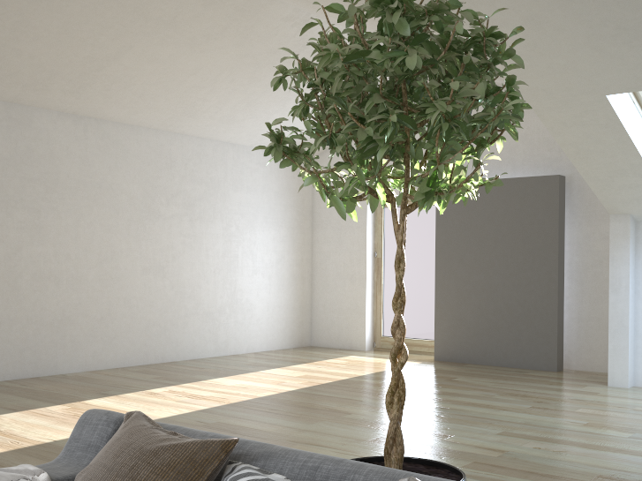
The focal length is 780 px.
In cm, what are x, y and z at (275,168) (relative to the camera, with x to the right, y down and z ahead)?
(-64, -100, 1094)

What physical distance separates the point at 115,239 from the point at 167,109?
5.18ft

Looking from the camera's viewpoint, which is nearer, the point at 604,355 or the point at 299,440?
the point at 299,440

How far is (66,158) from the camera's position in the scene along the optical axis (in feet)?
27.5

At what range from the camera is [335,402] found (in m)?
6.71

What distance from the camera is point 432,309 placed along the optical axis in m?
10.5

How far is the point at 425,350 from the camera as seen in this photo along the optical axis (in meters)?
10.5

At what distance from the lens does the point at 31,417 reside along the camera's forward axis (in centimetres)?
589

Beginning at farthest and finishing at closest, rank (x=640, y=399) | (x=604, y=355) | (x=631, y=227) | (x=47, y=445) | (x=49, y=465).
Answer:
(x=604, y=355) > (x=631, y=227) > (x=640, y=399) > (x=47, y=445) > (x=49, y=465)

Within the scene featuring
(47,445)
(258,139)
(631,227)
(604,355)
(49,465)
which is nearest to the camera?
(49,465)

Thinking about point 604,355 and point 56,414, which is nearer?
point 56,414

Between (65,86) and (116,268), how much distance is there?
208cm

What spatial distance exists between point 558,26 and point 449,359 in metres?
5.24

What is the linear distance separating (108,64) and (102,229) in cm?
189

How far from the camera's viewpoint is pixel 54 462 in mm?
2428

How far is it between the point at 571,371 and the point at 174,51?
558 centimetres

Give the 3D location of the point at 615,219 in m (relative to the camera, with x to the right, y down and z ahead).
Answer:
(2.93, -0.21, 7.79)

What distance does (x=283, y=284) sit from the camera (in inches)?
435

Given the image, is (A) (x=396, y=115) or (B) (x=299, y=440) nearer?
(A) (x=396, y=115)

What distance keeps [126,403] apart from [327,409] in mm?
1690

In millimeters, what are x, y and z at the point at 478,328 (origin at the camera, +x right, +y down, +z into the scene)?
(1908, 1074, 9461)

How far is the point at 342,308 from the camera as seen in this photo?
11157 millimetres

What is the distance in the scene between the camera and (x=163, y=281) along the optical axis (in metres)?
9.36
